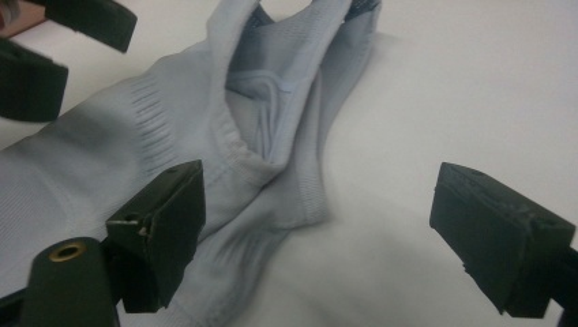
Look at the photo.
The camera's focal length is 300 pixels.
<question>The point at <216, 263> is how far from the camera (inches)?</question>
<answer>5.8 inches.</answer>
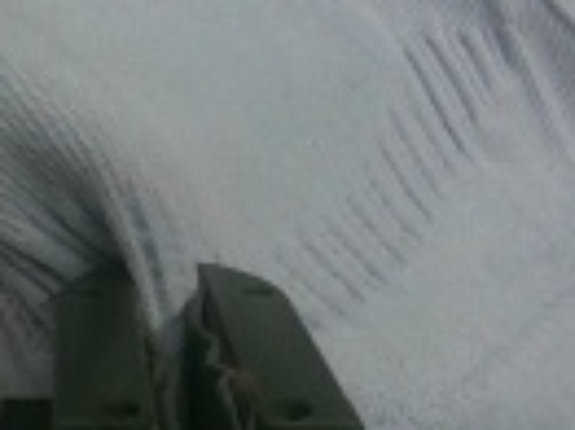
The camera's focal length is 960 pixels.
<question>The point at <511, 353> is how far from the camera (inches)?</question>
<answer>7.0 inches.</answer>
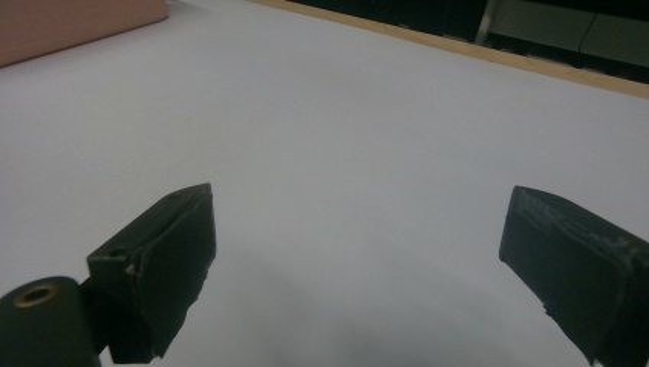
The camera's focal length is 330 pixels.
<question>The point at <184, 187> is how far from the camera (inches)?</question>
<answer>8.8 inches.</answer>
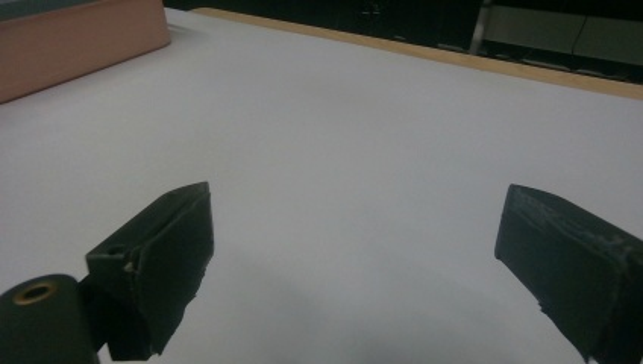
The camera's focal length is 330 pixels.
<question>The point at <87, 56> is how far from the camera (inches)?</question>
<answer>15.4 inches.</answer>
